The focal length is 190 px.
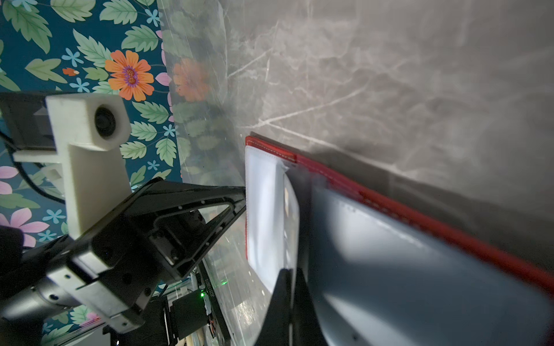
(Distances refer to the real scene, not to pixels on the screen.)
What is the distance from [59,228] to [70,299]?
1.796 feet

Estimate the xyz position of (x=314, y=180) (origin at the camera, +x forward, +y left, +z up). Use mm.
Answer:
(92, -14, -5)

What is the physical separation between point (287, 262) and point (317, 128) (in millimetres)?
75

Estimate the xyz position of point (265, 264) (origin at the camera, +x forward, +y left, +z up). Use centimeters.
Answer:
(14.2, 1.4, -6.5)

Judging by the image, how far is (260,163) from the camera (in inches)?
5.03

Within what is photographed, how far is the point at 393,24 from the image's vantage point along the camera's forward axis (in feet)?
0.189

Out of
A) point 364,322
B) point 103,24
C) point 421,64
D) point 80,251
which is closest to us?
point 421,64

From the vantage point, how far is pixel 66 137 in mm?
116

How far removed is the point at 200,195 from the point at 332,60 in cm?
12.7

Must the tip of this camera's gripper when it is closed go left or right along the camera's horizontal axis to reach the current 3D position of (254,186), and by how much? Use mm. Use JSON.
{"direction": "left", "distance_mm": 22}

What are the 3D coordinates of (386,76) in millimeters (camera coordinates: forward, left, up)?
(61, -32, 27)

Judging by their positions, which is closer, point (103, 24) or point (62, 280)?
point (62, 280)

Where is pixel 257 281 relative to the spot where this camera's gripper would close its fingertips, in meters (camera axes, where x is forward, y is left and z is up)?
(0.085, 0.026, -0.047)

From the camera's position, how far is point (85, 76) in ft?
1.453

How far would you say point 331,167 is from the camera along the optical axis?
8.5 centimetres

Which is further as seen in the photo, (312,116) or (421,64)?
(312,116)

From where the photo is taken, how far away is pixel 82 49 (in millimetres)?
428

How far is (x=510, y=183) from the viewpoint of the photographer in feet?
0.144

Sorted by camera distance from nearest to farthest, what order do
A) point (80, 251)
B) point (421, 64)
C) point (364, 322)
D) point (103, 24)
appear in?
point (421, 64) < point (364, 322) < point (80, 251) < point (103, 24)

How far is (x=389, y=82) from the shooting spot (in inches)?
2.40

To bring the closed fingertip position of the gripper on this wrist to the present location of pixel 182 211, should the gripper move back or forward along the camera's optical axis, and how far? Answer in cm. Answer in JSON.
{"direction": "forward", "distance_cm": 5.2}

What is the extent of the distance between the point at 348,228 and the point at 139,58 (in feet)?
2.063

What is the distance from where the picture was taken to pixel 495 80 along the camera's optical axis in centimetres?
4.3

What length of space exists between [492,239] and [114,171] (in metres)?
0.205

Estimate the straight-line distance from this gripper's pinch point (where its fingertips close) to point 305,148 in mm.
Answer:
61

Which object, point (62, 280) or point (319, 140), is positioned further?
point (62, 280)
